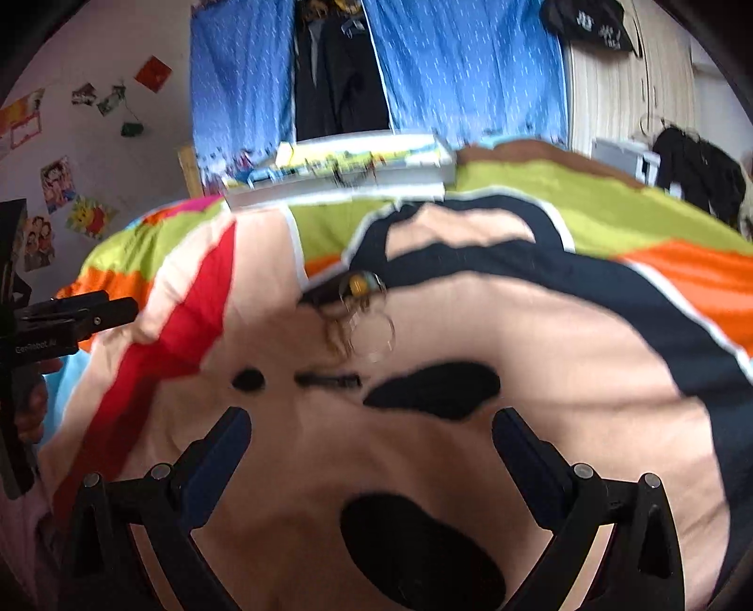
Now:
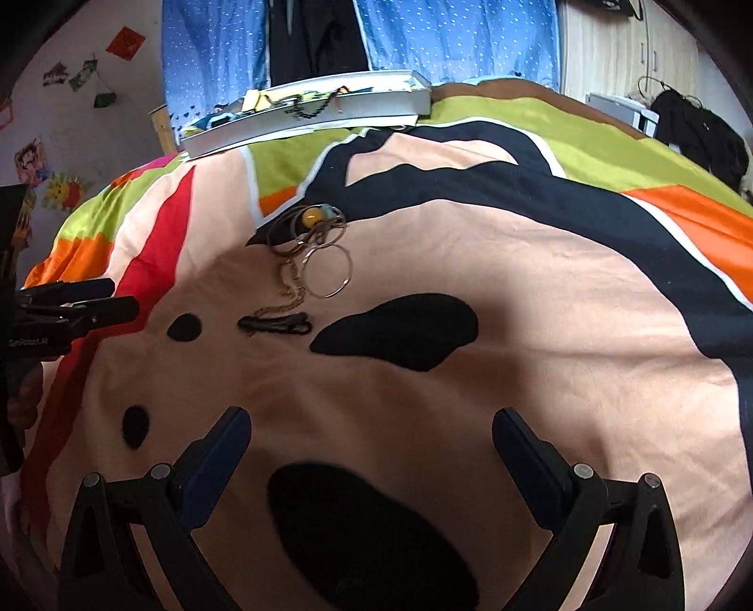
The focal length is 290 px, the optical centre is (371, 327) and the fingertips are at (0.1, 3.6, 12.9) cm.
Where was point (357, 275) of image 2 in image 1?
[399, 340]
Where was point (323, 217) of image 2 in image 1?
[366, 285]
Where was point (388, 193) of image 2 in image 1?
[423, 265]
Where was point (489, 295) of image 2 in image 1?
[509, 359]
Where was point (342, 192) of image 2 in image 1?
[382, 263]
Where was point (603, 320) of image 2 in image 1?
[600, 375]
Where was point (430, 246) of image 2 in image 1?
[460, 316]
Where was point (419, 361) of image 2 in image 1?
[452, 412]
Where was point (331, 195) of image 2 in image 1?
[373, 265]
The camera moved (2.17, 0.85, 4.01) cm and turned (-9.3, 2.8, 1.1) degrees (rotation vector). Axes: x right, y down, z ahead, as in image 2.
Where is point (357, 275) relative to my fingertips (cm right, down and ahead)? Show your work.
Same point in image 1: (399, 340)
Lens distortion: small
Without the rotation = (399, 340) rotated by (9.3, -2.8, -1.1) degrees = (385, 292)
Shift in x = 385 - 357 = 28 px
Pixels from centre = 385 - 371 = 14 px
Depth = (focal length * move right - pixels from centre * move ahead) / shift = (290 * 2.17 - 14 * 4.01) / 28 = (629.3 - 56.14) / 28 = 573.16 / 28 = 20.5 cm
Right of the camera = (x - centre x) * depth / focal length = (357 - 371) * 20.5 / 290 = -1.0 cm
Down from the camera = (y - centre y) * depth / focal length = (275 - 327) * 20.5 / 290 = -3.7 cm
From the fingertips = (right, down, depth) - fingertips = (-1.0, -3.7, 20.5) - (0.1, 3.6, 12.9) = (-1.1, -7.3, 7.6) cm
Is that point where the fingertips would close? no
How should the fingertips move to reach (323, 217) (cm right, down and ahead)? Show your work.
Same point in image 1: (366, 285)
Lens distortion: too large to triangulate
Depth by eye ≈ 22.3 cm
Right of the camera ≈ -4.0 cm
Down from the camera ≈ -9.0 cm
From the fingertips = (right, down, depth) - fingertips = (-4.0, -9.0, 22.3) - (0.1, 3.6, 12.9) = (-4.1, -12.6, 9.4) cm
Is that point where the fingertips would close? no
